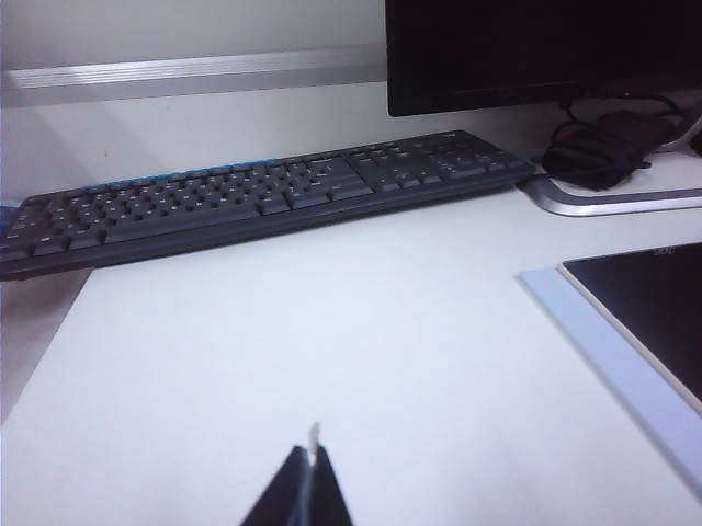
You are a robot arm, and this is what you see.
1. The spot at (48, 288) to the spot at (101, 395), how far in mm? A rough figure will do.
143 mm
2. How far apart, point to point, are the dark keyboard at pixel (262, 196) and the spot at (14, 199) in mm? A rough figure will do.
332 mm
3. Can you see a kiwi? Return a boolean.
false
4. In three-dimensional space, how far apart are the spot at (438, 43) and the spot at (580, 364) in mm? A rough figure will do.
252 mm
